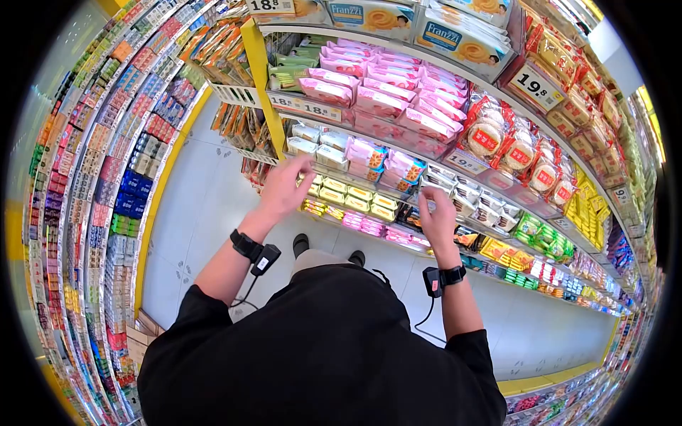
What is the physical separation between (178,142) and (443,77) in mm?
2348

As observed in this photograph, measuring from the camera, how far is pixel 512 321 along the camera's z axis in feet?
4.98

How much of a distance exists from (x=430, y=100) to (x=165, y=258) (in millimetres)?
2422

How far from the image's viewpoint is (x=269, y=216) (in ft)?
1.31

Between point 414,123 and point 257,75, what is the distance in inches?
13.84

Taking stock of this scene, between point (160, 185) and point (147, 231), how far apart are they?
1.649ft

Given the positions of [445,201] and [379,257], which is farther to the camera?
[379,257]

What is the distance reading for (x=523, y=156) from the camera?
1.117 ft

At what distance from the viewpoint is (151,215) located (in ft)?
5.38

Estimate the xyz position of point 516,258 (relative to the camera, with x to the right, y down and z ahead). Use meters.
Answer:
(0.941, 0.212, 0.855)

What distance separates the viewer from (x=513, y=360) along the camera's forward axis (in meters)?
1.54

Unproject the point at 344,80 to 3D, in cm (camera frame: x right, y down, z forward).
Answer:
(1.2, -26.9, 36.3)

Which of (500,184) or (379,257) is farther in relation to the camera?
(379,257)

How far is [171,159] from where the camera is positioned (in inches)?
66.53

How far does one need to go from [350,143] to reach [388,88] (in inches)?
9.44

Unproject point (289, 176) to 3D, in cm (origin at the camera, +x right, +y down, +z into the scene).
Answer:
(-9.1, -8.0, 39.8)

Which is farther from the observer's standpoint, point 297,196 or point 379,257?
point 379,257

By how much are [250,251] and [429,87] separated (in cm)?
49.0

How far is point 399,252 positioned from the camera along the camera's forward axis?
1.64m

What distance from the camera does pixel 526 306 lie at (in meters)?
1.45

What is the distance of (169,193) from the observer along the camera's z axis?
1726 millimetres
